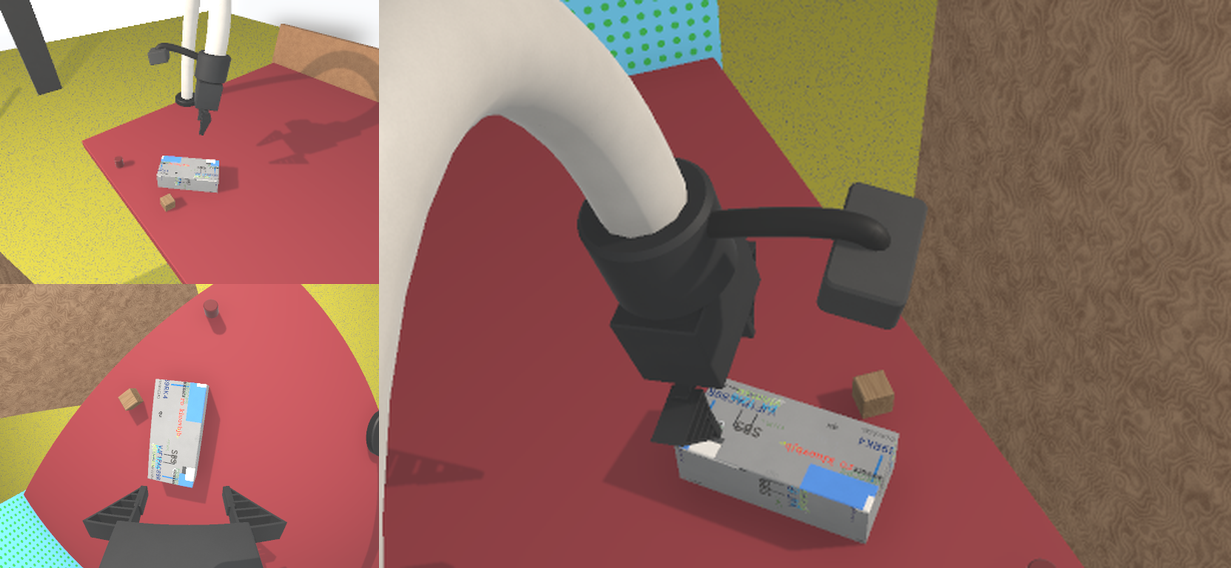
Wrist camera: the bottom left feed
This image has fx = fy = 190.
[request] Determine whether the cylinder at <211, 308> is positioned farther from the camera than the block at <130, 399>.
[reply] no
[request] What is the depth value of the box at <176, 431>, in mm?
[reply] 257mm
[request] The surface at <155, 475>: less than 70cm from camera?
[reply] yes
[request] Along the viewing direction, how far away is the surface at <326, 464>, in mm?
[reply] 269mm
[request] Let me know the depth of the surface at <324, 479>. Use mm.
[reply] 274mm
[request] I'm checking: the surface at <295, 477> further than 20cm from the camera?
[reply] yes
